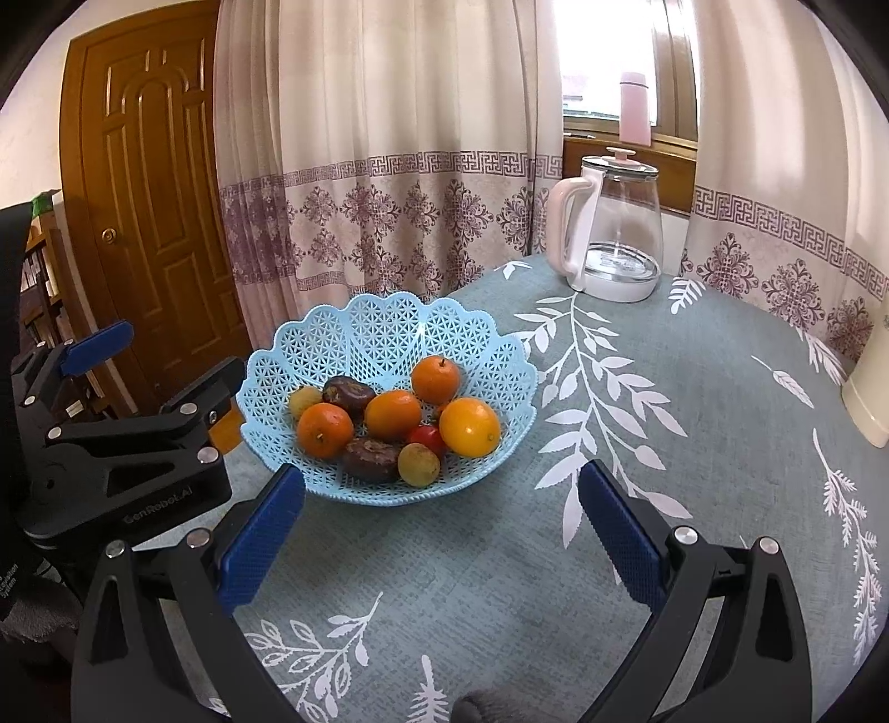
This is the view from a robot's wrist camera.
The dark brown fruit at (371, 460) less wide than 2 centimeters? No
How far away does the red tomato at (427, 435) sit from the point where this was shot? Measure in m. 0.228 meters
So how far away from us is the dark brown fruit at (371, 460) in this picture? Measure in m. 0.203 meters
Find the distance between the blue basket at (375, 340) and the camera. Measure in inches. 12.6 inches
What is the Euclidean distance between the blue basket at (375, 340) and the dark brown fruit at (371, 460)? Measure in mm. 145 millimeters
